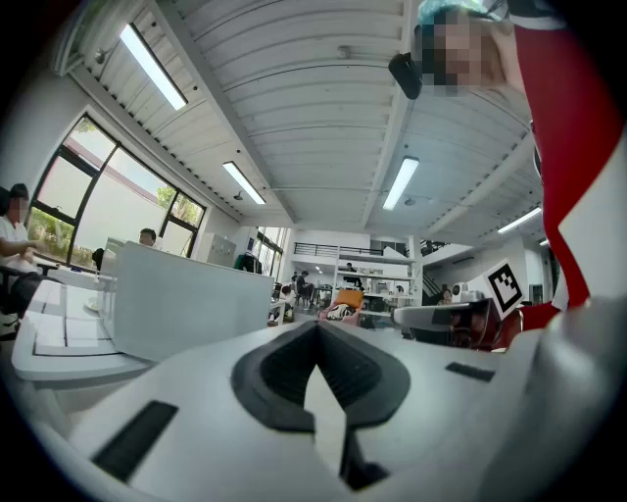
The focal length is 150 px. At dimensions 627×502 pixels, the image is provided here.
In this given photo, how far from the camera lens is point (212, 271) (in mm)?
446

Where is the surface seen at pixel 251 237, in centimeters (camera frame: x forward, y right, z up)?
(492.7, -219.8, 44.4)

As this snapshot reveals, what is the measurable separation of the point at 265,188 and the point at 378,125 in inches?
96.28

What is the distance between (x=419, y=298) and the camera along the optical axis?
2.953m

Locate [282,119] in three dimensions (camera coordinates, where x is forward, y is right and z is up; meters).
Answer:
(1.475, -0.396, 1.650)

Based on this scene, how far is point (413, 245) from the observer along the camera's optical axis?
11.664 feet

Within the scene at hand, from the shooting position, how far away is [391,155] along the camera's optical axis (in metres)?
1.604

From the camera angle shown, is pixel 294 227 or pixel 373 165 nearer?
pixel 373 165

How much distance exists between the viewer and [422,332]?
16.1cm

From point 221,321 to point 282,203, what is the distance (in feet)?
10.094

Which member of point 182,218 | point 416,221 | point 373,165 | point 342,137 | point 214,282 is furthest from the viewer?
point 416,221

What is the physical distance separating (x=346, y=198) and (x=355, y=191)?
300 mm

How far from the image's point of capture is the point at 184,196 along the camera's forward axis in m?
2.690

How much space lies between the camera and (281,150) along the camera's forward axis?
78.04 inches

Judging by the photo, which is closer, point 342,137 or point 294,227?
point 342,137

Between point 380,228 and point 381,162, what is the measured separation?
7.537 feet

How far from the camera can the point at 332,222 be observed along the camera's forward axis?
409.6 cm
